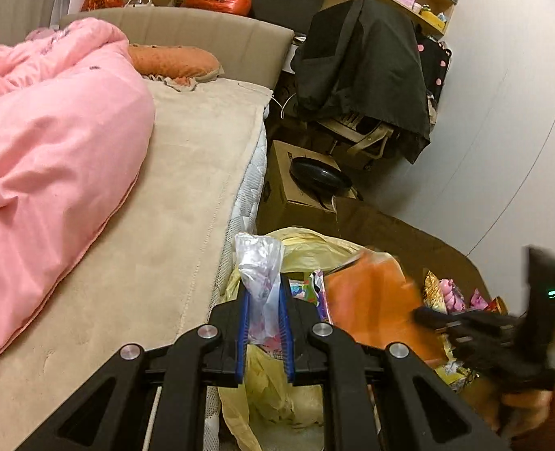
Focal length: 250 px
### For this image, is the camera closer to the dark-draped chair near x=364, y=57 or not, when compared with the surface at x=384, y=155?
Yep.

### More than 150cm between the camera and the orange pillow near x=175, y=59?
Nope.

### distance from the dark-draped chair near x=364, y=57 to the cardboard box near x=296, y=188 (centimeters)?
61.3

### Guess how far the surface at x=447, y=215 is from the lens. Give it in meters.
1.019

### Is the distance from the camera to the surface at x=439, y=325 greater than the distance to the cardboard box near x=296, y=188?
Nope.

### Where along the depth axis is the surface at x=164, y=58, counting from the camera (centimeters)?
75.3

